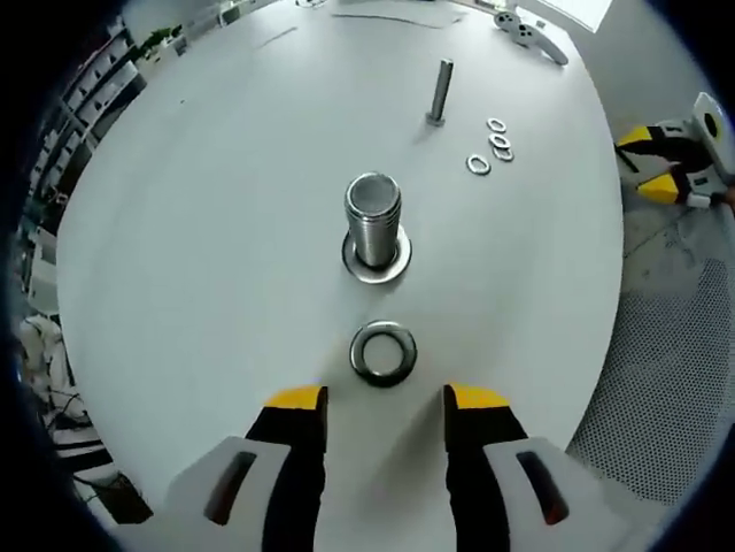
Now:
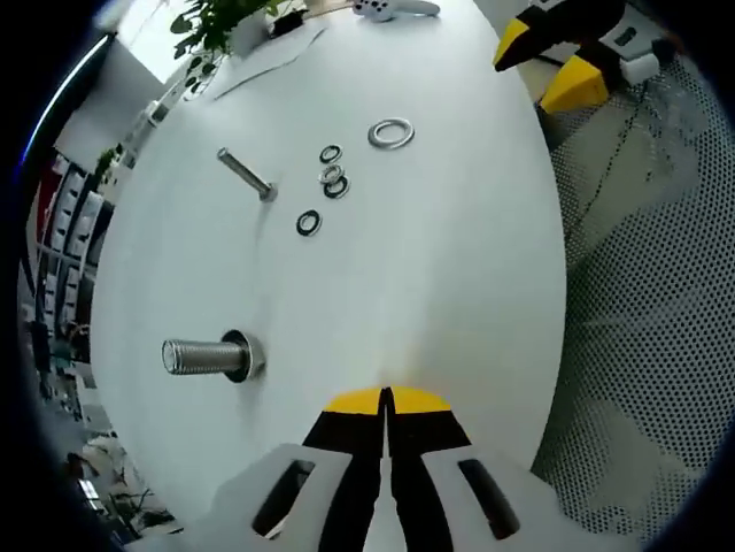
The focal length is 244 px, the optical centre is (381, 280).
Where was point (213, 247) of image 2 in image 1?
[343, 130]
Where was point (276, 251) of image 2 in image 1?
[440, 169]
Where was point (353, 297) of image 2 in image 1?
[511, 241]
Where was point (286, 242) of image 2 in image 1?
[453, 168]
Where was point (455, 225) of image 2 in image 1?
[575, 229]
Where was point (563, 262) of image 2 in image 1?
[619, 284]
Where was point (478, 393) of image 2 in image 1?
[570, 348]
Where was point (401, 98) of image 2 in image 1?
[545, 121]
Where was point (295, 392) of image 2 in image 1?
[433, 309]
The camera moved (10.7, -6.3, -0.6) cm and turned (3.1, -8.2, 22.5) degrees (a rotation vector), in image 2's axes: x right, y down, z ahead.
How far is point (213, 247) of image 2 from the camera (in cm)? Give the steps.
Match in image 1: (343, 130)
Lens distortion: too large to triangulate
Depth ≈ 18.2 cm
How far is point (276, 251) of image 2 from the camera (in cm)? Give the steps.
Match in image 1: (440, 169)
Lens distortion: too large to triangulate
Depth ≈ 16.1 cm
